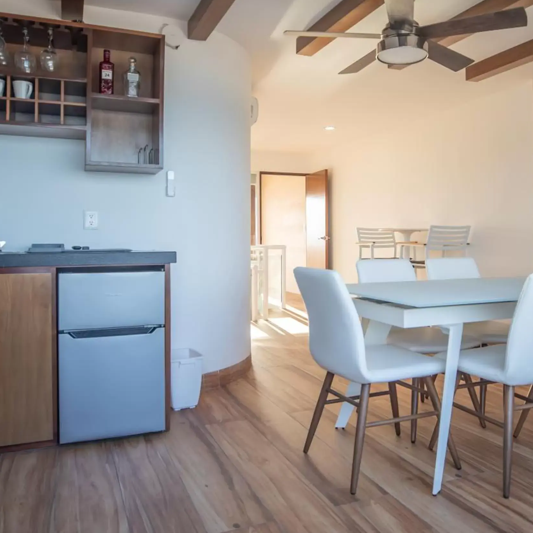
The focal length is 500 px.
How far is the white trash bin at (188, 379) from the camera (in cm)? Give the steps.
Opposite edges: (186, 348), (186, 408)
True size ~ 32.9 cm
Size in the image = 408 - 348 = 60 px
Distance = focal length * true size / size in the image = 500 * 32.9 / 60 = 274.2 cm
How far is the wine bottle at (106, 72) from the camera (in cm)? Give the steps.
Opposite edges: (106, 49), (106, 94)
True size ~ 24.2 cm
Size in the image = 94 - 49 = 45 px
Distance = focal length * true size / size in the image = 500 * 24.2 / 45 = 268.9 cm
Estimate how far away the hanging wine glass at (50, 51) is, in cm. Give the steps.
Opposite edges: (49, 27), (49, 72)
True size ~ 22.8 cm
Size in the image = 72 - 27 = 45 px
Distance = focal length * true size / size in the image = 500 * 22.8 / 45 = 253.3 cm
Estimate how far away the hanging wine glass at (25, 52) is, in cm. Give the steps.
Opposite edges: (25, 27), (24, 72)
True size ~ 22.7 cm
Size in the image = sqrt((25 - 24)**2 + (72 - 27)**2) = 45 px
Distance = focal length * true size / size in the image = 500 * 22.7 / 45 = 252.2 cm
